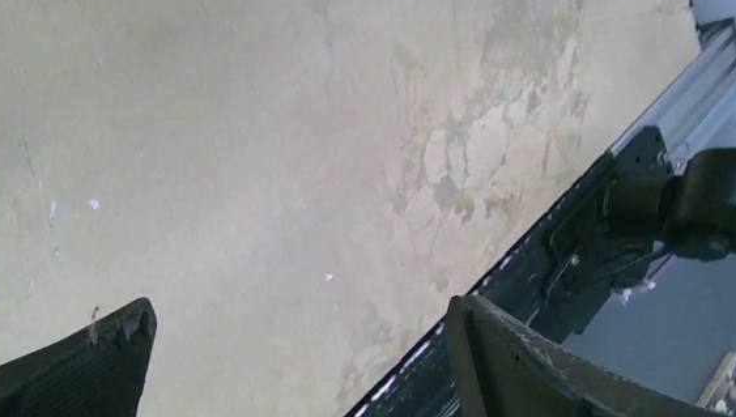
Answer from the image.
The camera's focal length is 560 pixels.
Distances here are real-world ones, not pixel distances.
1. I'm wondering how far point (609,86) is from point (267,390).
The distance from point (267,390) to point (609,86) is 43.7 cm.
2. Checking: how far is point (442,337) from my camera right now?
The camera is separated from point (442,337) by 46.4 cm.
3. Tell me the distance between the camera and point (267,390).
The estimated depth of point (267,390) from the camera is 38.1 cm.
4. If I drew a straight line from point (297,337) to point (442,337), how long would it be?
Between point (297,337) and point (442,337), the distance is 13.3 cm.
